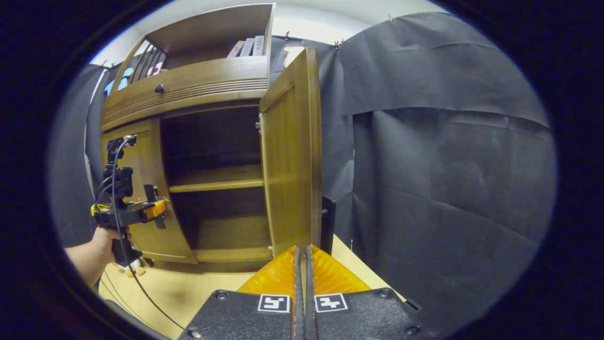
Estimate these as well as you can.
### what's the real distance the spot at pixel [340, 259] to the dark handle at [327, 216]
24.3 centimeters

### what's the real distance the spot at pixel [428, 190] to the spot at pixel [343, 220]
74.7 centimeters

### what's the real distance the spot at pixel [341, 208] to the spot at pixel [352, 187]
18.1 centimeters

### what's the real distance the spot at pixel [225, 141] to the spot at pixel [339, 108]
73.4 centimeters

### Estimate the distance from the camera to the dark handle at [327, 216].
48.3 centimeters

